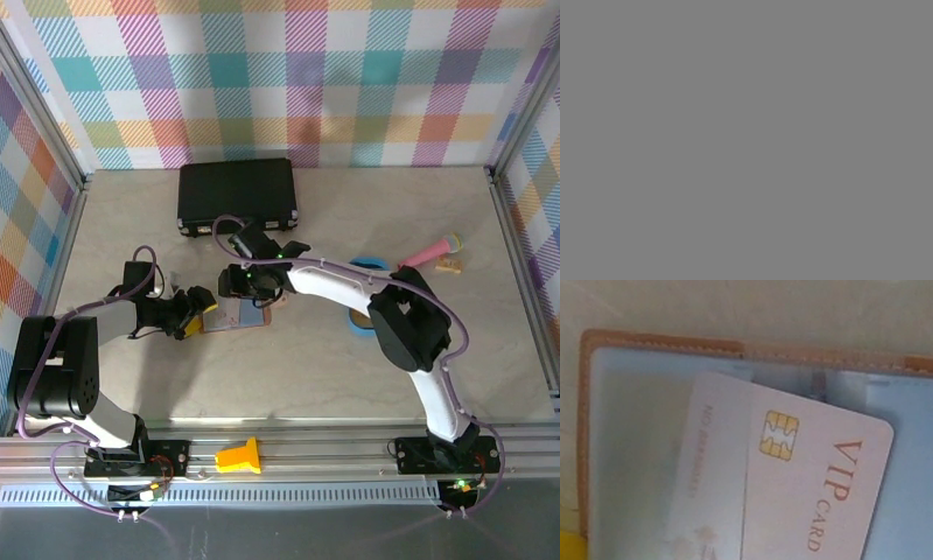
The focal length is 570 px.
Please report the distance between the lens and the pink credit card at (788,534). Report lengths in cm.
It's roughly 14.7 centimeters from the lens.
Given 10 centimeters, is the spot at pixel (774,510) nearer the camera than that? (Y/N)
N
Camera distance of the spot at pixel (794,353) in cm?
Roughly 15.2 centimeters from the viewpoint.
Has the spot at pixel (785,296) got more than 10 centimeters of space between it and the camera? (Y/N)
Y
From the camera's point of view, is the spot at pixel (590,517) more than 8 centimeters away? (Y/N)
Y
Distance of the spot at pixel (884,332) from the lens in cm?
Around 14.1 centimeters.
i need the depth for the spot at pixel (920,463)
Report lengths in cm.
Depth: 13.3 centimeters.
